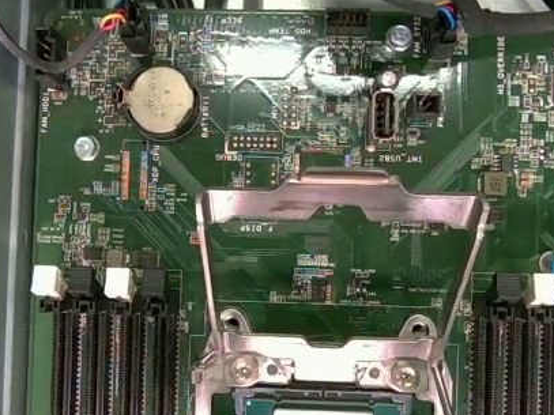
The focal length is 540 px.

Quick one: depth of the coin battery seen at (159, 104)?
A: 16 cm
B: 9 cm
A
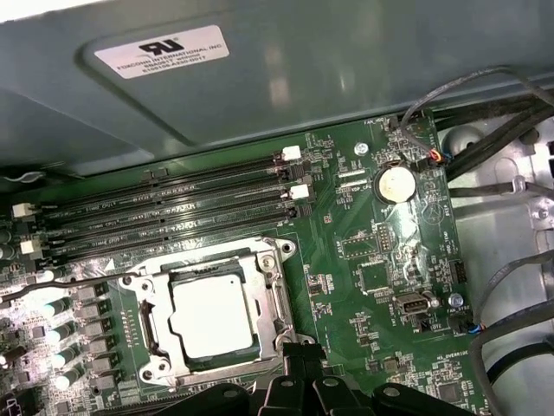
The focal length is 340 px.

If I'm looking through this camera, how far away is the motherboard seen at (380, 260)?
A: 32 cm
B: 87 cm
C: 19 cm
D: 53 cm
C
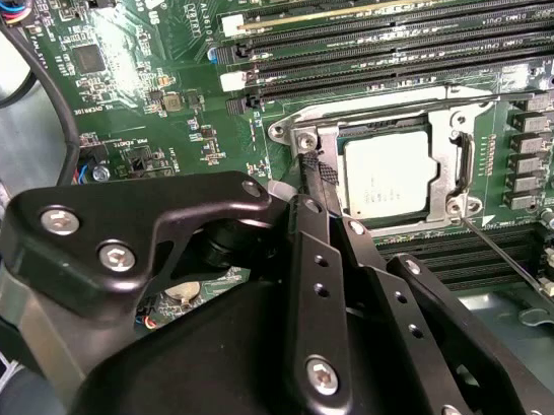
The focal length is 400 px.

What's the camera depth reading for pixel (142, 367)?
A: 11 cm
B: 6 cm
B
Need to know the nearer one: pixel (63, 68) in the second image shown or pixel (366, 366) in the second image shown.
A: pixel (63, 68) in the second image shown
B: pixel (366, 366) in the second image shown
A
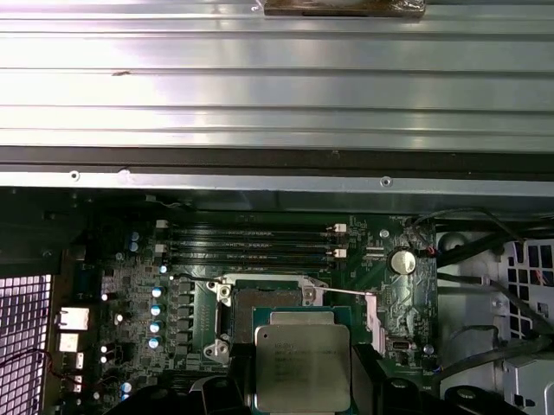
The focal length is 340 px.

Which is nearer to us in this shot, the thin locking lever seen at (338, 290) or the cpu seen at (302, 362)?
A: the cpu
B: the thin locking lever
A
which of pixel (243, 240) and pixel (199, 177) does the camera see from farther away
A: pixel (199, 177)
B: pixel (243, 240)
B
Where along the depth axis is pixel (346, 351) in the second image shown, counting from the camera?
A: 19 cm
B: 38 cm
A
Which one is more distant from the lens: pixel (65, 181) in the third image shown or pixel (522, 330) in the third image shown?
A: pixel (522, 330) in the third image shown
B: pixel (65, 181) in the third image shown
A
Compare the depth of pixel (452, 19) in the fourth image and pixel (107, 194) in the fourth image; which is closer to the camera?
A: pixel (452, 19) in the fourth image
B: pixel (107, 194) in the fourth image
B
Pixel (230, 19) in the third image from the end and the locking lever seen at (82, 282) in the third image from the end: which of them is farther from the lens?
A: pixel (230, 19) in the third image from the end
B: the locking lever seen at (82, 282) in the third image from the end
B
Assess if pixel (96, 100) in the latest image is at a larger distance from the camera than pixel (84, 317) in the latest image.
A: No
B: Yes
B
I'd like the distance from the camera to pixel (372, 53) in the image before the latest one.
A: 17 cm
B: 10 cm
A
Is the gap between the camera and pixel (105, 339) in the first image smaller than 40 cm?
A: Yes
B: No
A
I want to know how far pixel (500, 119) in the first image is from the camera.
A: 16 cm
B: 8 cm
A
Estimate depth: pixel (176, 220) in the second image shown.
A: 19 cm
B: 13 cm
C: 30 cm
A
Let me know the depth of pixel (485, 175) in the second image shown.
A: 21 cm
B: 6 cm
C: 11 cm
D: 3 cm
A
